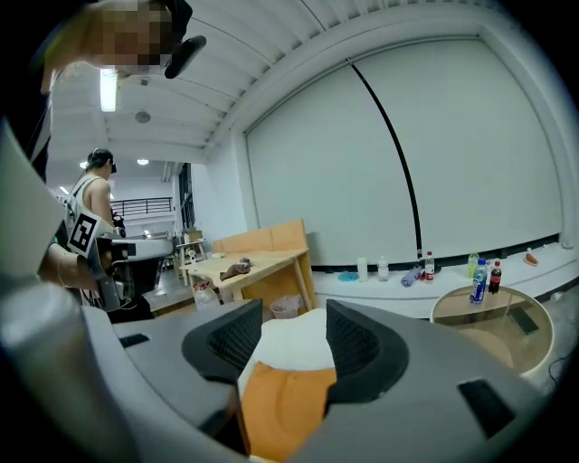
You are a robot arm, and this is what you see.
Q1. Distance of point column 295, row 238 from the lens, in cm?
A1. 127cm.

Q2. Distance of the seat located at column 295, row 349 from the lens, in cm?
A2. 54cm.

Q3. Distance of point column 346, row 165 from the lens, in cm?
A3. 108cm.

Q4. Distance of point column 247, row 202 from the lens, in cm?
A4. 180cm.

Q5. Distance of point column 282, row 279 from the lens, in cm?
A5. 141cm.

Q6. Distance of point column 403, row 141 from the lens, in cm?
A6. 76cm.

